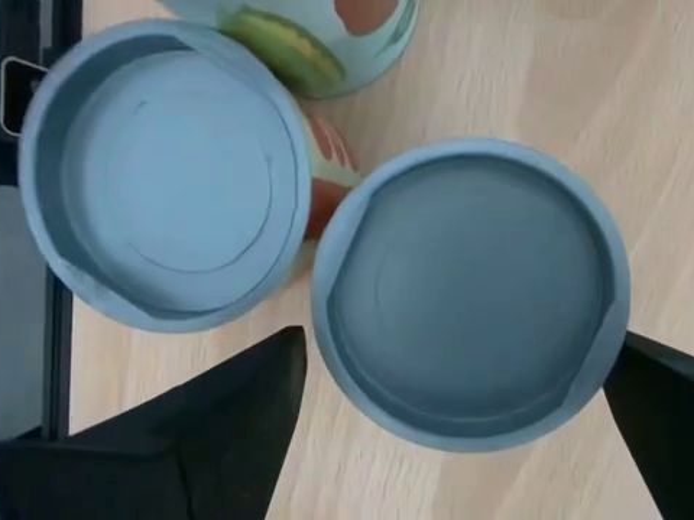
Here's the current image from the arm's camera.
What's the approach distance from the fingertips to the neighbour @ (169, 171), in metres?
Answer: ~0.01 m
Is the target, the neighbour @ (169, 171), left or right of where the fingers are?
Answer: left
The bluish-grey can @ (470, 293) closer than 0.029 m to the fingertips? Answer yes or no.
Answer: yes
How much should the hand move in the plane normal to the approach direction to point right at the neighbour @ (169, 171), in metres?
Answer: 0.07 m left, then 0.04 m up
